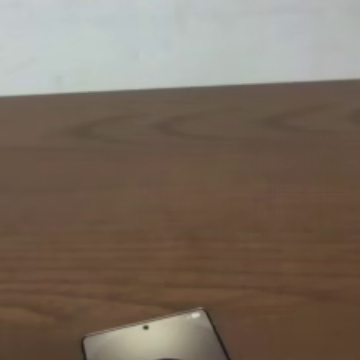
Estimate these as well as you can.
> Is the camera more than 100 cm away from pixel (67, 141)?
nope
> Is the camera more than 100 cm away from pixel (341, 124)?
nope
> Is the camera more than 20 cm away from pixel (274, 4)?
yep
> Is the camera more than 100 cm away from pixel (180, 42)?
nope
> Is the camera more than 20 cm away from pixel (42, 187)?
yep
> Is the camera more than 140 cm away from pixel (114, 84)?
nope
